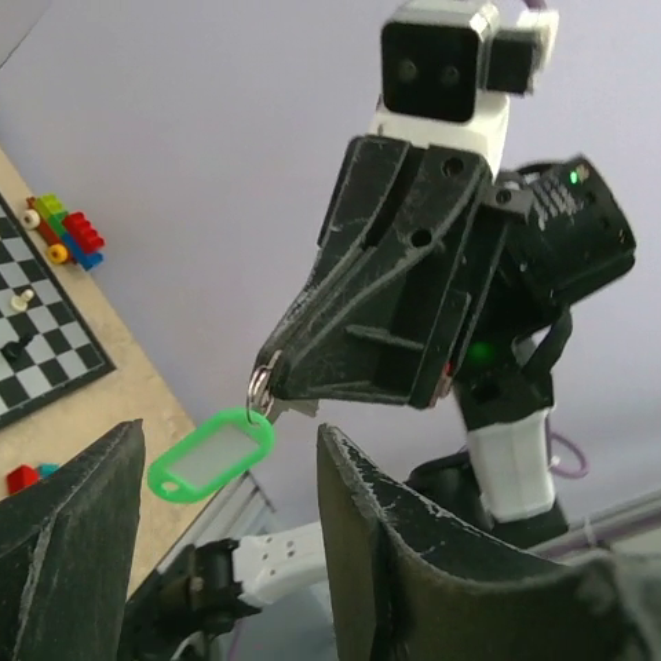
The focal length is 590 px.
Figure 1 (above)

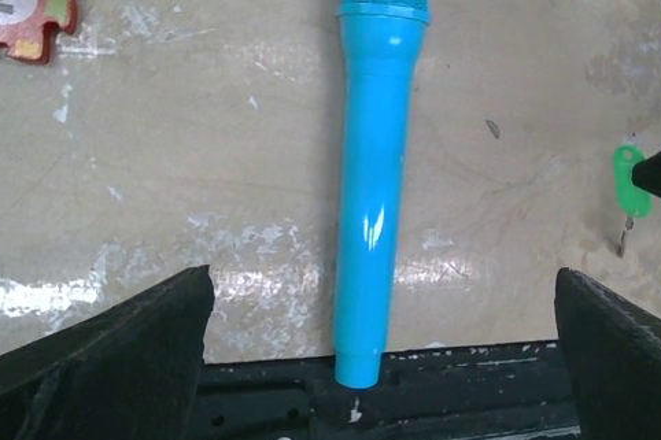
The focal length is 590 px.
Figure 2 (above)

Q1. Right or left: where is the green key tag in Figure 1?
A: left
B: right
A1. A

